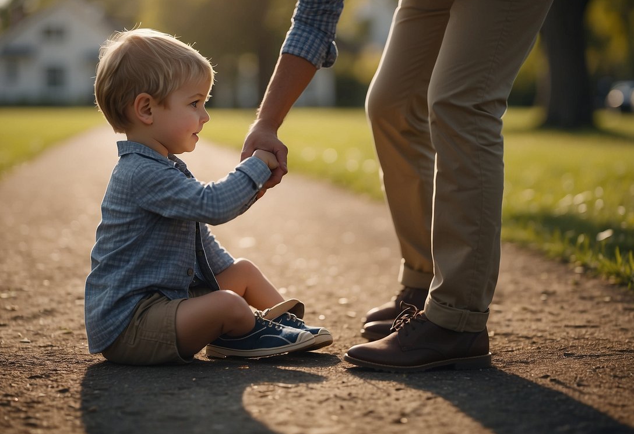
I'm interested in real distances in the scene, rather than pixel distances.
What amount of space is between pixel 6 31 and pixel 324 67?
6222 cm

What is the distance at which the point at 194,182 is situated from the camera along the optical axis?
244 cm

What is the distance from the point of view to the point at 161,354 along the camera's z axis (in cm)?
244

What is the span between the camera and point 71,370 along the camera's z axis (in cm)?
243

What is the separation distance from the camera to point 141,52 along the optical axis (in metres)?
2.49

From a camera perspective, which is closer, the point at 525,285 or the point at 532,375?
the point at 532,375

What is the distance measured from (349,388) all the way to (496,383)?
46 cm

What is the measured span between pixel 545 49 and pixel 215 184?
1926 centimetres

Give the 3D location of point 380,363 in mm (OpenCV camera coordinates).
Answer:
(210, 489, 2446)

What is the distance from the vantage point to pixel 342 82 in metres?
50.9

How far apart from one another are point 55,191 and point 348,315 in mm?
5338

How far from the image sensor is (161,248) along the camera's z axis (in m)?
2.51

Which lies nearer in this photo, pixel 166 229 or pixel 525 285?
pixel 166 229

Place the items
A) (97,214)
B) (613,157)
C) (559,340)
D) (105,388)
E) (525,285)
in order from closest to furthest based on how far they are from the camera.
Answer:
(105,388), (559,340), (525,285), (97,214), (613,157)

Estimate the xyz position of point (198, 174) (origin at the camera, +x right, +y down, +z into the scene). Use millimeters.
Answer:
(-1422, -509, 8811)

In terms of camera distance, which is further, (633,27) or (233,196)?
(633,27)

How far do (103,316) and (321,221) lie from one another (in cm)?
386

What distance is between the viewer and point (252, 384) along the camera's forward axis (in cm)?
223

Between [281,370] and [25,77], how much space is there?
193 ft

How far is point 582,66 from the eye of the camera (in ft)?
64.7

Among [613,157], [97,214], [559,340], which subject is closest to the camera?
[559,340]

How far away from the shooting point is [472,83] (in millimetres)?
2449

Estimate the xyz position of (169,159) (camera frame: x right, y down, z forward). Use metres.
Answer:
(-0.53, -0.21, 2.63)
